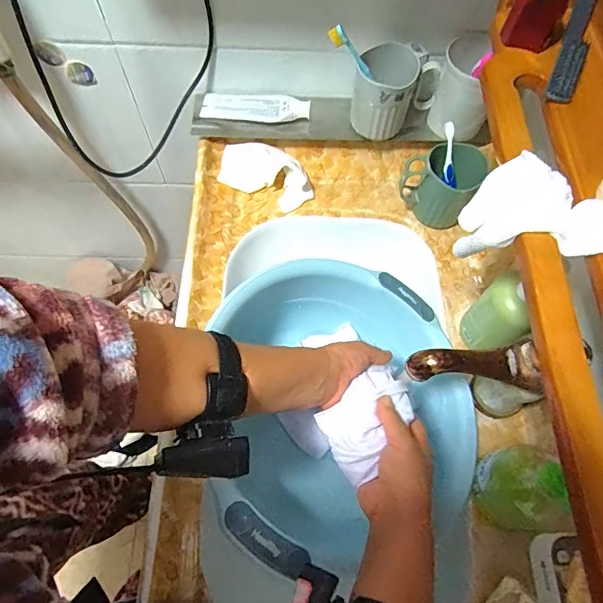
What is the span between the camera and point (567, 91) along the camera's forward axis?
42.9cm

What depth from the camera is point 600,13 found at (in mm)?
469

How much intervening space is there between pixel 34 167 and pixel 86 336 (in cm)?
94.9

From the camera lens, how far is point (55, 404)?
0.220 meters

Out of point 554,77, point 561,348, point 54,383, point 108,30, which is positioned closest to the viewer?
point 54,383

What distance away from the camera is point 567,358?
32.3 centimetres

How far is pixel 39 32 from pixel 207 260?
1.388 ft

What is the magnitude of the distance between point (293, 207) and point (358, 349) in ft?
1.022

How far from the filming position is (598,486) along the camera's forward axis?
28.7cm

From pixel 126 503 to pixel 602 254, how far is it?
1.107 m

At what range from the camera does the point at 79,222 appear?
116.8 centimetres

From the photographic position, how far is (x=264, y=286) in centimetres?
54.0

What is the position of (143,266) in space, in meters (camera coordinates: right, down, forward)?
(-0.458, -0.101, 1.286)

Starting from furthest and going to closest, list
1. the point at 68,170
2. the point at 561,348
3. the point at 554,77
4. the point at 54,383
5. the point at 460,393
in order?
the point at 68,170, the point at 460,393, the point at 554,77, the point at 561,348, the point at 54,383

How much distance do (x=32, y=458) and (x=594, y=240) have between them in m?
0.416

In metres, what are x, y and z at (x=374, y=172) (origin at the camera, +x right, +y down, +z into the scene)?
(0.121, -0.216, 0.742)

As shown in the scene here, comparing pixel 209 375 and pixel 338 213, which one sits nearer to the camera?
pixel 209 375

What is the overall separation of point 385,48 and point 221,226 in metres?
0.346

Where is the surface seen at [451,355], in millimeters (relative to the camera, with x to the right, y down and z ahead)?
(151, 54, 447)

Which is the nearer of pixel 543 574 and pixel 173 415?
pixel 173 415

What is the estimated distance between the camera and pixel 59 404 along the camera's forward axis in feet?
0.727

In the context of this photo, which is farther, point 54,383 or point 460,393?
point 460,393

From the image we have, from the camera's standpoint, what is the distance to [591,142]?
1.341 feet
